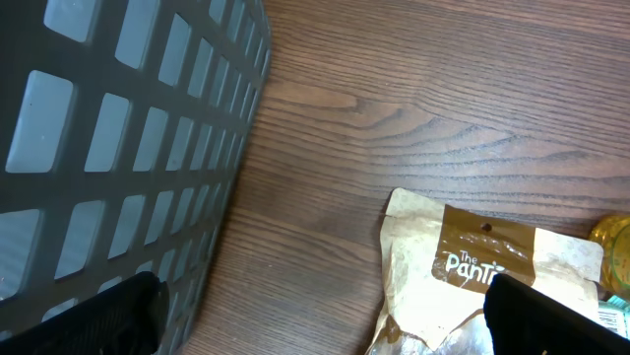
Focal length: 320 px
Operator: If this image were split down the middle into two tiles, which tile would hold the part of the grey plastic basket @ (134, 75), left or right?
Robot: Left
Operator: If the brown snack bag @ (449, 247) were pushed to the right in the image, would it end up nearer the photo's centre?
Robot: No
